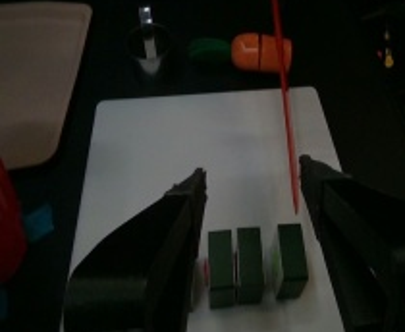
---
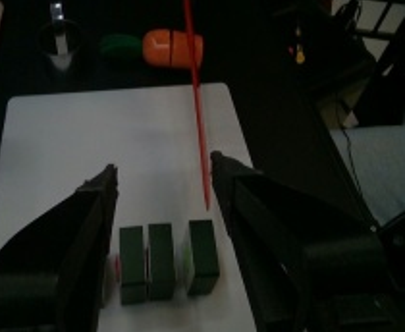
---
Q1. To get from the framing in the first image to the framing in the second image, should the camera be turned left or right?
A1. Right.

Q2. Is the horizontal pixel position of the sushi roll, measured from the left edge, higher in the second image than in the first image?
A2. No.

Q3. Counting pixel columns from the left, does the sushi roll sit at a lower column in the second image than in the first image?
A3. Yes.

